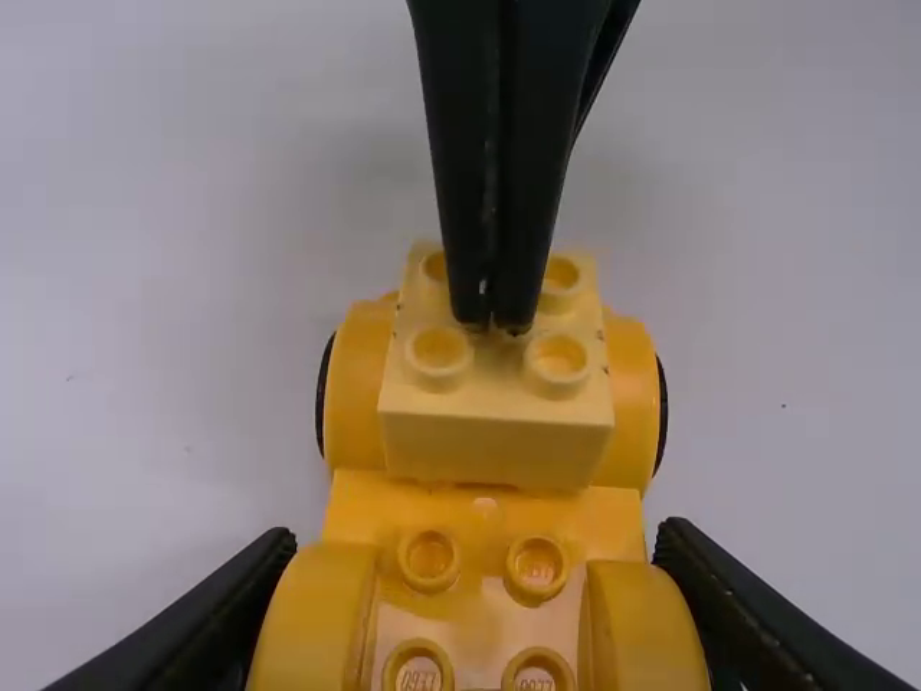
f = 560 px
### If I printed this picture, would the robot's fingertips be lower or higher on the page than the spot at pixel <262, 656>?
In the picture, the robot's fingertips appear higher than the spot at pixel <262, 656>.

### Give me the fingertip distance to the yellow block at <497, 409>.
My estimate: 0.03 metres.

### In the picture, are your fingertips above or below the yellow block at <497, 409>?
In the picture, the fingertips are below the yellow block at <497, 409>.

